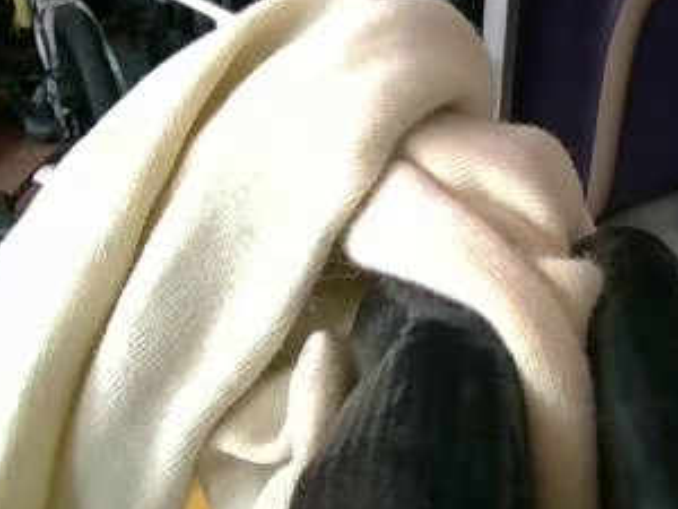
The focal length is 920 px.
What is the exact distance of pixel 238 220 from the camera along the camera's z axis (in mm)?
90

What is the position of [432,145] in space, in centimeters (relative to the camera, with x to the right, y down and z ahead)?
(0.9, -1.0, 8.7)

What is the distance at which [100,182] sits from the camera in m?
0.10

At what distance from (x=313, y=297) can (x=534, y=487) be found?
32 mm

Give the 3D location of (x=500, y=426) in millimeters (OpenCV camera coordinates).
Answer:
(11, 11, 60)

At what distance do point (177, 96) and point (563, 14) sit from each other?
1090 millimetres

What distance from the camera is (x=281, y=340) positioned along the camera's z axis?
8.9 centimetres

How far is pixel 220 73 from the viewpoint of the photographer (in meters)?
0.10

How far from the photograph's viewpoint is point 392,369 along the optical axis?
0.07 metres

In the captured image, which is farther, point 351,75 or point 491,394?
point 351,75

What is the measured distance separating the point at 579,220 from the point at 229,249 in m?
0.03

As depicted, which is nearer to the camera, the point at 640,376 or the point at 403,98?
the point at 640,376

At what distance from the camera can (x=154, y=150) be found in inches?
3.71

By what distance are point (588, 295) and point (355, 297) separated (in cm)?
2.3

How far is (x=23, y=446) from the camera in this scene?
94 millimetres

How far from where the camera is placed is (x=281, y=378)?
3.58 inches

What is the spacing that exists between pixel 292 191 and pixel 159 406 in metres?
0.03

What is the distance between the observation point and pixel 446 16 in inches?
3.93

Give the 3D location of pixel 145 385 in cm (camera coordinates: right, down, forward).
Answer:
(-1.9, 1.3, 9.3)

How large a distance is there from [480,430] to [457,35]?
0.177 ft
